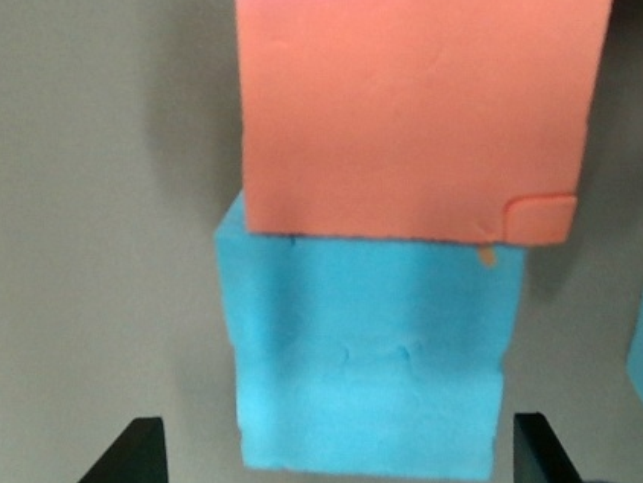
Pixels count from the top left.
Let me check the distance from the surface at (192,76) to the surface at (535,57). [metres]
Answer:
0.101 metres.
Can you tell how far the surface at (386,162) is from the camera? [metres]
Answer:
0.098 metres.
Guess how far the surface at (502,415) is from the lens. [metres]
Answer:
0.205 metres.
